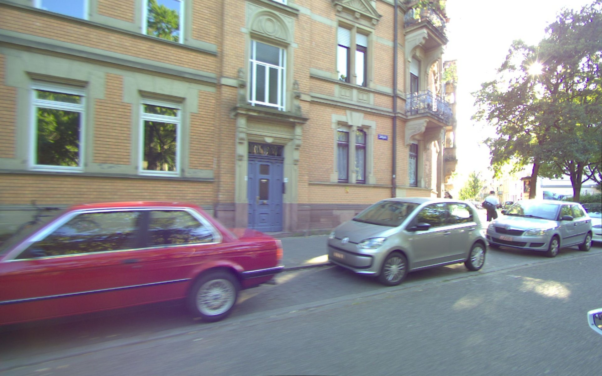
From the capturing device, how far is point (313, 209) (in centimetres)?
1075

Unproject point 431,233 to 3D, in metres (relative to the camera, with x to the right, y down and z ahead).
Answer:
(2.40, 0.79, 5.79)

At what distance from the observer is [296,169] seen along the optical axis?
408 inches

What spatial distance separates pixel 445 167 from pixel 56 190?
26.8 metres

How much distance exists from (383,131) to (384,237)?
8139mm

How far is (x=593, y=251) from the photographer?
8.87m

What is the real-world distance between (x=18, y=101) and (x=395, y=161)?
11785 millimetres

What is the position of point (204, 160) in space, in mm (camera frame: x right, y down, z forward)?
(-2864, -816, 8948)

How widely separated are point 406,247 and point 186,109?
6896 mm

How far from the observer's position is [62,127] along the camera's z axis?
1238 centimetres

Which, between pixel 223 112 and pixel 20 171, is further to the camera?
pixel 223 112

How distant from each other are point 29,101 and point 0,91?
52cm

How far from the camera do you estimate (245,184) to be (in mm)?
9709

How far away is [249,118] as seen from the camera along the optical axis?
949cm

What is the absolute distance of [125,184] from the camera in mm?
7974

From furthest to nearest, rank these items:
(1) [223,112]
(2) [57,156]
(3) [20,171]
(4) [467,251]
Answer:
(2) [57,156] → (1) [223,112] → (3) [20,171] → (4) [467,251]

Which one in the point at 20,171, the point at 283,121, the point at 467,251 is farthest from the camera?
the point at 283,121

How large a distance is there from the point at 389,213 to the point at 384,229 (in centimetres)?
190

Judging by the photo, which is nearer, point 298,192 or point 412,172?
point 298,192

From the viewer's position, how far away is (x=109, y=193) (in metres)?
7.80

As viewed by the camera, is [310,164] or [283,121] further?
[310,164]

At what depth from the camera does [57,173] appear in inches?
286

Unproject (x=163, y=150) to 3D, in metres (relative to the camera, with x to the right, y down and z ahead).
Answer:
(-6.59, -1.81, 14.54)
